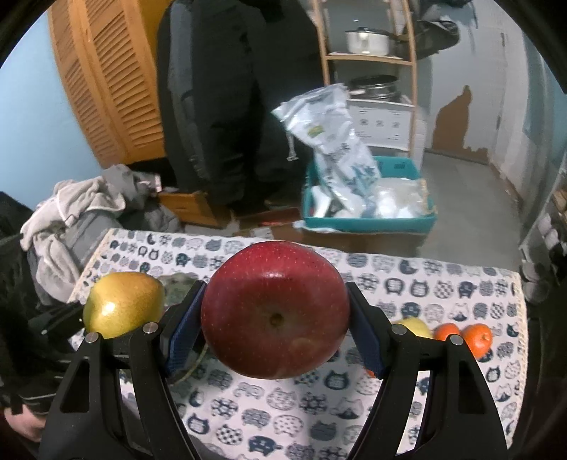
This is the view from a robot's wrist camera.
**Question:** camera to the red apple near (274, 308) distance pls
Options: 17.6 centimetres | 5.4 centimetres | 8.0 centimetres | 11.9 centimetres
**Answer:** 8.0 centimetres

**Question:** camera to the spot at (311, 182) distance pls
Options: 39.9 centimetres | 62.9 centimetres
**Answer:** 62.9 centimetres

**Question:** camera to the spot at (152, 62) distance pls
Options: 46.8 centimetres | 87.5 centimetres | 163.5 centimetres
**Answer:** 46.8 centimetres

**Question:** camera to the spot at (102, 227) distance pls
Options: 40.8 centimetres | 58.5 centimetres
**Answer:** 58.5 centimetres

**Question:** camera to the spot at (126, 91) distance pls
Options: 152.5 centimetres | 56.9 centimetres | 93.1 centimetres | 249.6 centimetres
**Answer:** 56.9 centimetres

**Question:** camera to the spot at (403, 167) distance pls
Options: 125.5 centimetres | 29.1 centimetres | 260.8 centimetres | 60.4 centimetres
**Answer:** 60.4 centimetres

